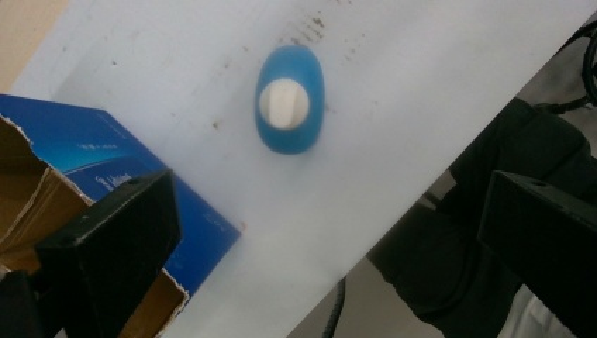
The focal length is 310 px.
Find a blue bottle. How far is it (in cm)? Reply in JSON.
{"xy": [290, 90], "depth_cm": 19.4}
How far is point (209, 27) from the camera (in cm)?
38.2
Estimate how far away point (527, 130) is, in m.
0.463
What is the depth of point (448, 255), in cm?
49.6
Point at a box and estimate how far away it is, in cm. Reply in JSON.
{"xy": [71, 154], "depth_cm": 27.3}
